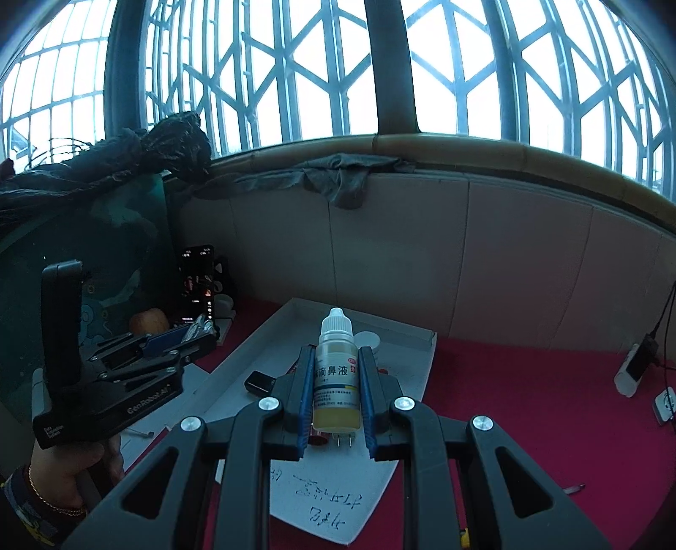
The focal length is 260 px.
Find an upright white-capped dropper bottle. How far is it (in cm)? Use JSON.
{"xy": [335, 363], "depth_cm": 10.6}
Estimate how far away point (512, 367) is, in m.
0.316
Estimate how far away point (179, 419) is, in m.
0.253
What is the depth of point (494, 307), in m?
0.340
